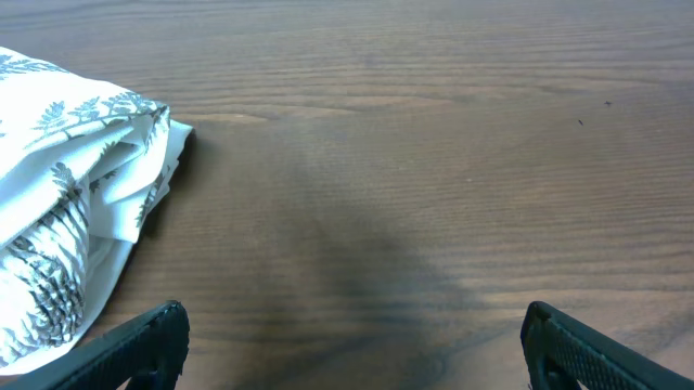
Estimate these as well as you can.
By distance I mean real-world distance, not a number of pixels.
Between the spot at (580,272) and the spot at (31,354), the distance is 30.0 centimeters.
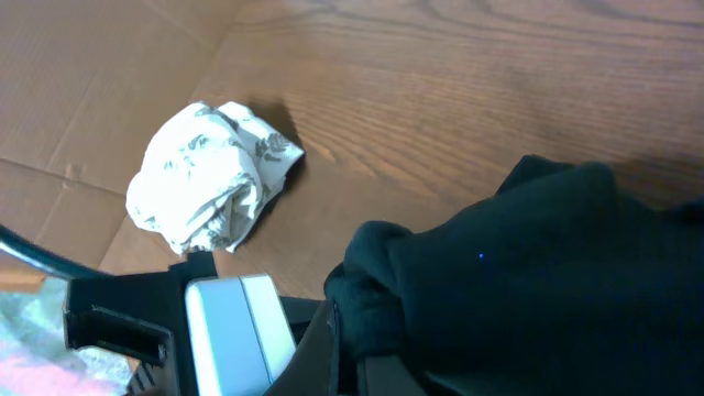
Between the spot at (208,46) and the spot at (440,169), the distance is 65.2 centimeters.
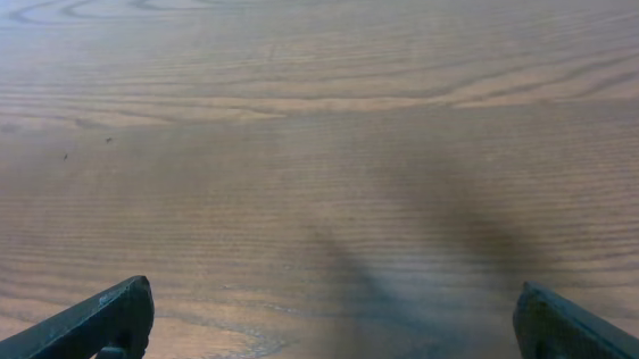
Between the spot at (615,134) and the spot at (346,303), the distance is 22.5 centimeters.
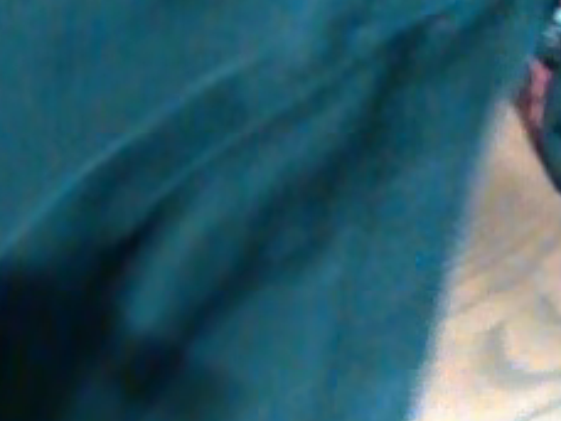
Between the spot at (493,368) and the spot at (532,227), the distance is 12.4 centimeters.
